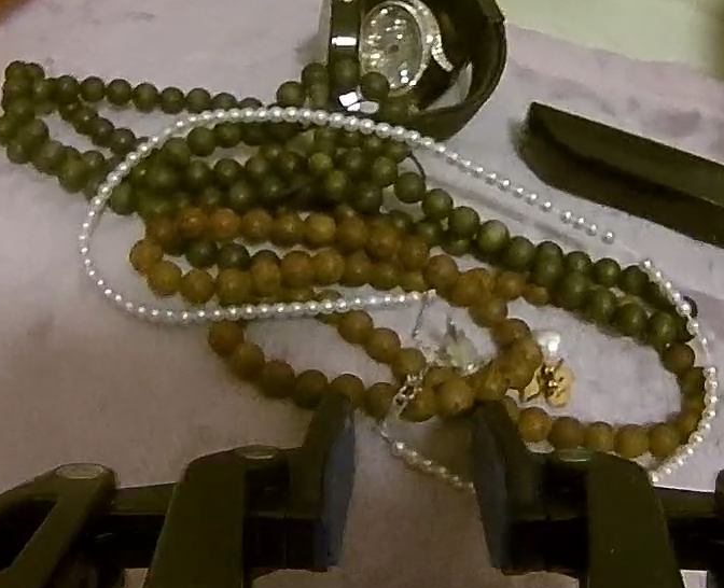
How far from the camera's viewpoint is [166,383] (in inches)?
6.95

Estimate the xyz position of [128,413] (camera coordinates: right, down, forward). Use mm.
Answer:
(-51, 26, 171)

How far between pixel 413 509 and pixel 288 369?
41mm

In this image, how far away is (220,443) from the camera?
0.17 meters

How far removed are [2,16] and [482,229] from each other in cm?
19.0

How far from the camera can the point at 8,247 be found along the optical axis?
0.20 metres

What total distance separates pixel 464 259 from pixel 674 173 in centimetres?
7.0

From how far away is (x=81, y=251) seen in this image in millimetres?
196

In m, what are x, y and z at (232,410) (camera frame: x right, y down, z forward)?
(-0.028, 0.026, 0.175)

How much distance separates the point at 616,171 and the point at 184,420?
13.8 cm

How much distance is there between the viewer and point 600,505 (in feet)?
0.27

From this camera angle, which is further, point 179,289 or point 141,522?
point 179,289

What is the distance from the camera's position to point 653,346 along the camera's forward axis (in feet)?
0.65

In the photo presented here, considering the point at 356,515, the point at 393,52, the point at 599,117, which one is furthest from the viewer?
the point at 599,117

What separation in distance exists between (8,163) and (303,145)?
0.09 metres

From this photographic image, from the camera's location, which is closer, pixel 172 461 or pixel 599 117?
pixel 172 461

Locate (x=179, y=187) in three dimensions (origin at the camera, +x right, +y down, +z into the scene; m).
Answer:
(-0.047, -0.027, 0.204)

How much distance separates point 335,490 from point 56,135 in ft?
0.55

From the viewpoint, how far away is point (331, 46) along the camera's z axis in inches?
8.34

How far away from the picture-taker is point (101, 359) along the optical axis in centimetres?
17.8

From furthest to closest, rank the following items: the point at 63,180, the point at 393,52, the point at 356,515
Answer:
the point at 393,52
the point at 63,180
the point at 356,515

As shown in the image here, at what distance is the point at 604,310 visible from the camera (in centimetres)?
19.5

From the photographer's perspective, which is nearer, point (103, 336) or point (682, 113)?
point (103, 336)
